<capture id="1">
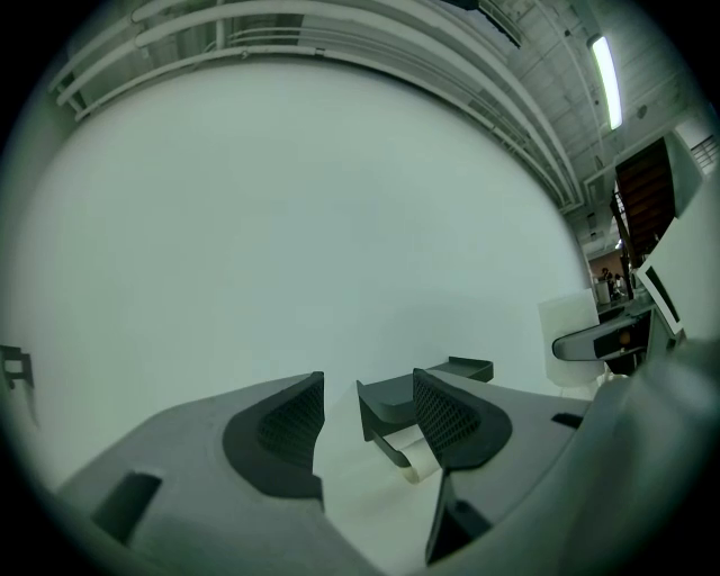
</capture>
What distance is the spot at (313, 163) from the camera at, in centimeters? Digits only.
27.5

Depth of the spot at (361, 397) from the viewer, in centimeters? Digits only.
18.7

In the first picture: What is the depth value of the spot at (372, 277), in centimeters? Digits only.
25.5

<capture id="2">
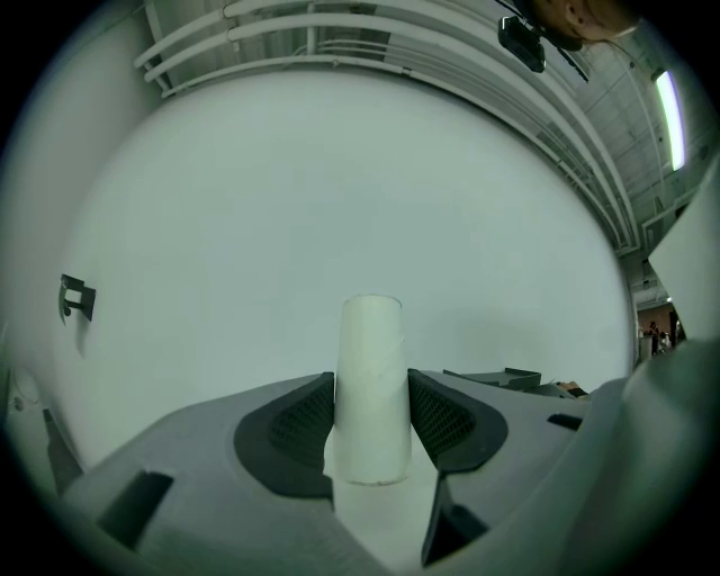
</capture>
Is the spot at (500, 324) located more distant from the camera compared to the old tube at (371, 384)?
Yes.

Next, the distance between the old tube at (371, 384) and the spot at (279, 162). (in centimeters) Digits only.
49.2

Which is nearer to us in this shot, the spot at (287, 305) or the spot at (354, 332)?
spot at (354, 332)

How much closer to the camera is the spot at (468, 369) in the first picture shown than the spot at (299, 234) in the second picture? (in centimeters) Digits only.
8.7

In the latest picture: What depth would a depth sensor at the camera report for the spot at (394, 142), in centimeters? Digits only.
39.3

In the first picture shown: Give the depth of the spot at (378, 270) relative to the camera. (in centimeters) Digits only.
26.1

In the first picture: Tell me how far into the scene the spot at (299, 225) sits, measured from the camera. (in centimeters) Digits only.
24.0

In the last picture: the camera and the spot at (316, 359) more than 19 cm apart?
Yes.

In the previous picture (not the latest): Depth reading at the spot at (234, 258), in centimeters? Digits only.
20.1

